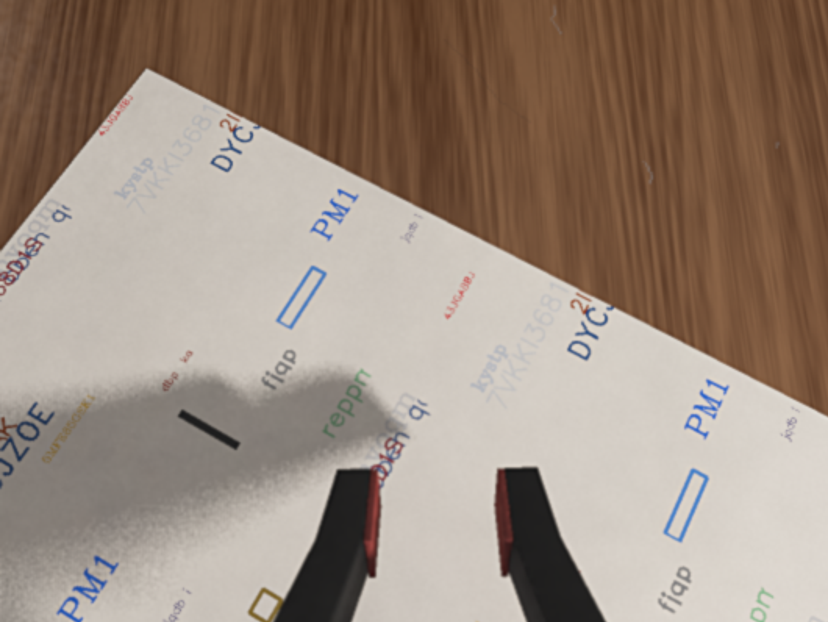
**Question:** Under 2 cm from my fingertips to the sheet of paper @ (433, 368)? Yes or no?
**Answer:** No

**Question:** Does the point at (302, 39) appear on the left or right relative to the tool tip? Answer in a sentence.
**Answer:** Aligning the TCP with the point at (302, 39) requires a shift to the left.

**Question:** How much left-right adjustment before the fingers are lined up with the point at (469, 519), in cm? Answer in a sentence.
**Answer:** The off-center distance of the point at (469, 519) from the gripper centerline is 0.8 cm right.

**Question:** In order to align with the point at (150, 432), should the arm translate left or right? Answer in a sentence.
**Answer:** Relative to the gripper, the point at (150, 432) is on the left.

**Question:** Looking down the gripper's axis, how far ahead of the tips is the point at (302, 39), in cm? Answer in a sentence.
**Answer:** Ignoring sideways offset, the point at (302, 39) is ahead of the fingertips along the tool axis by 12.3 cm.

